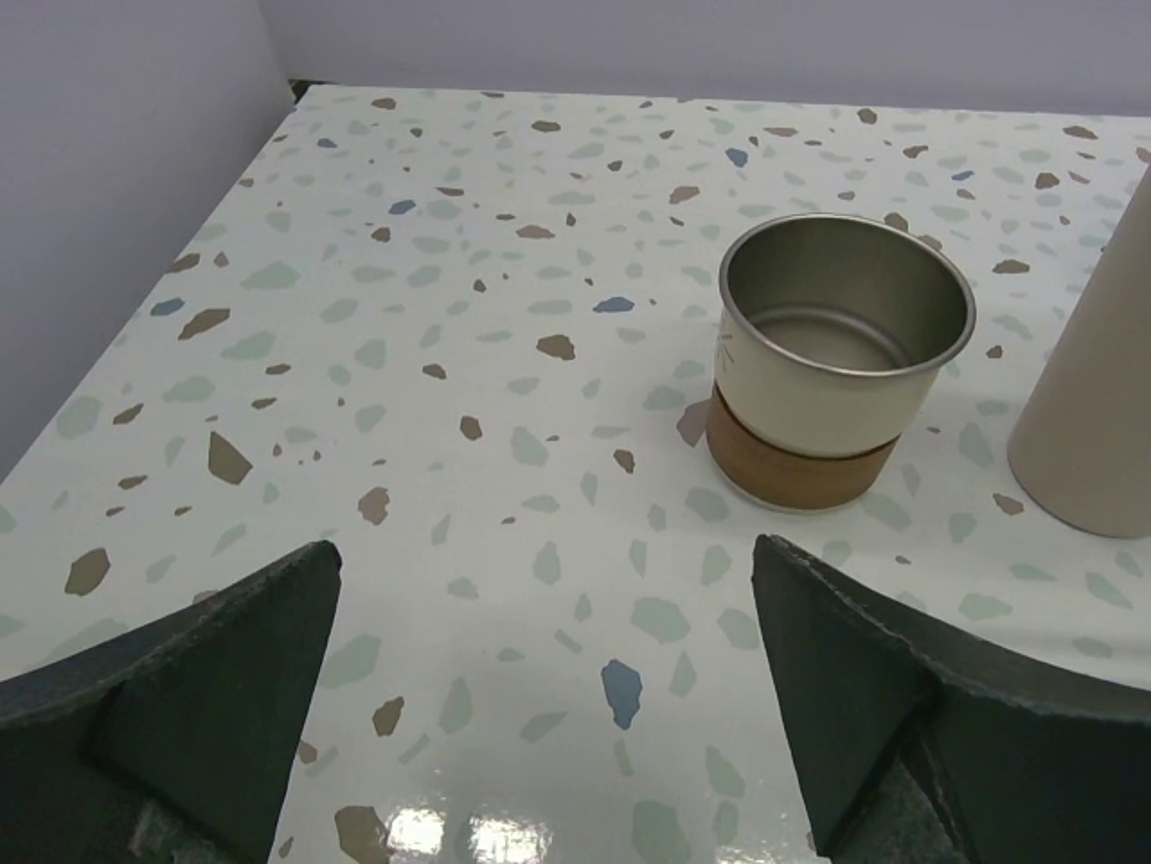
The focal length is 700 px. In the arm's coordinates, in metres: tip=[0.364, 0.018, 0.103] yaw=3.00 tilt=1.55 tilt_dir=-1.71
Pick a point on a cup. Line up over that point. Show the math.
Cup: at (846, 319)
Where the gripper would land: (572, 708)
Gap right in the image ≈ 0.106 m
Gap up in the image ≈ 0.128 m
Image right, in the arm's axes = (cos(yaw), sin(yaw)) = (cos(3.00), sin(3.00)) = (-0.990, 0.141)
Image up, in the arm's axes = (-sin(yaw), cos(yaw)) = (-0.141, -0.990)
Move = gap right · image right + gap up · image up = 0.106 · (-0.990, 0.141) + 0.128 · (-0.141, -0.990) = (-0.123, -0.112) m
Goal = tip + move = (0.364, 0.018) + (-0.123, -0.112) = (0.241, -0.094) m
Length of the move = √((-0.123)² + (-0.112)²) = 0.166 m
Lined up to begin with (within 0.02 m)? 0.166 ≥ 0.02, so no
